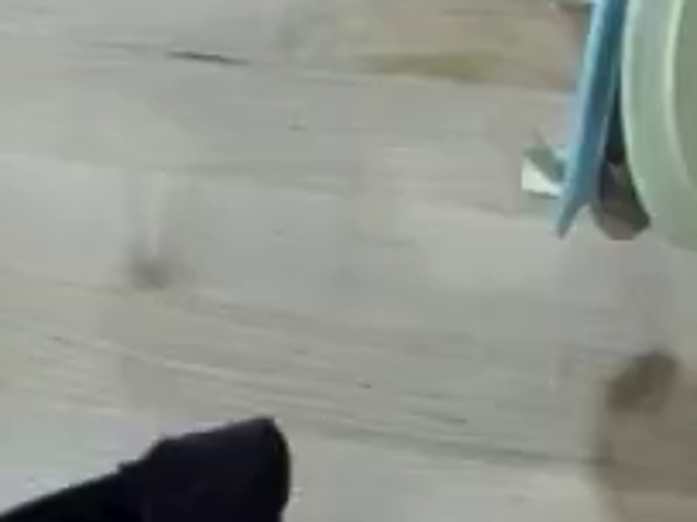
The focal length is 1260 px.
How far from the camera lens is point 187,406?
0.490m

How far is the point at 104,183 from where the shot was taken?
0.508 metres

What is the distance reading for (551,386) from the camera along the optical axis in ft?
1.464

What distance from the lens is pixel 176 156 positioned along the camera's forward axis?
0.499 metres

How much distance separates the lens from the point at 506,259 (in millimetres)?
455

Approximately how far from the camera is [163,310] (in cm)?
49.6

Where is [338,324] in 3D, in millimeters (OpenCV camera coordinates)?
(-3, 24, 474)

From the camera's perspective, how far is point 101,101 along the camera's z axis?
51.0 cm

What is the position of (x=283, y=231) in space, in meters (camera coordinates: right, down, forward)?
(-0.023, -0.010, 0.483)

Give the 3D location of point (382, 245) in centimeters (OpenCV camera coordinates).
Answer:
(1.4, -0.5, 47.0)

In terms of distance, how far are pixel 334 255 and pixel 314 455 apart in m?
0.075

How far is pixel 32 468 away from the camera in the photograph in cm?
51.0

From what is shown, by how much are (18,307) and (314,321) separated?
0.120 m

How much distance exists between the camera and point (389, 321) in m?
0.467
